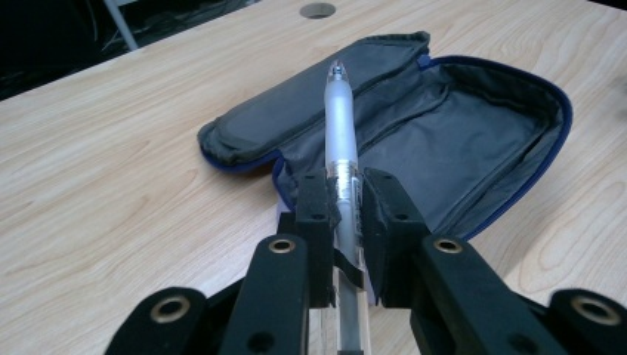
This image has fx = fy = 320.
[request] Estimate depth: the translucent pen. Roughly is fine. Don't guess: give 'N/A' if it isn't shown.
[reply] 13cm
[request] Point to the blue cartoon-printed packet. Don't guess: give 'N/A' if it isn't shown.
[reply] N/A
